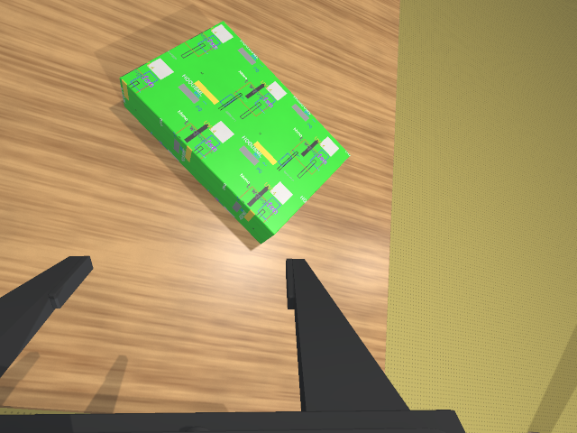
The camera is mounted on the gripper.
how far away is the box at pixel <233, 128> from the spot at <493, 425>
151.0 cm
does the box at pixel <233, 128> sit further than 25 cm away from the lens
Yes
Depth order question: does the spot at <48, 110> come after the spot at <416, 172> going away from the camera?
No
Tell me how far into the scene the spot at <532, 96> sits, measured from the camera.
195.5 cm
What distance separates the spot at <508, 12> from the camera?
212.8 cm
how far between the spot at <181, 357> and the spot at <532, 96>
241.1 cm
